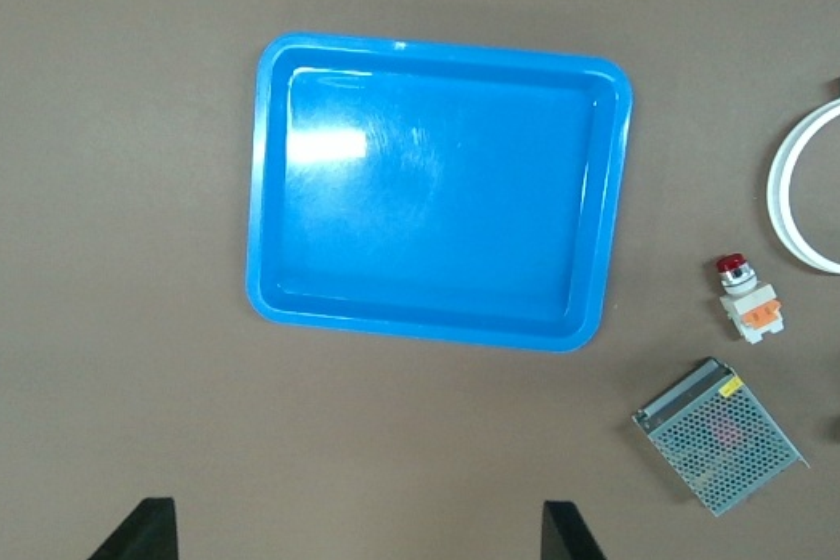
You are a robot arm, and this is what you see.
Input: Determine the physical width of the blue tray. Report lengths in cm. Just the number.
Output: 33.2
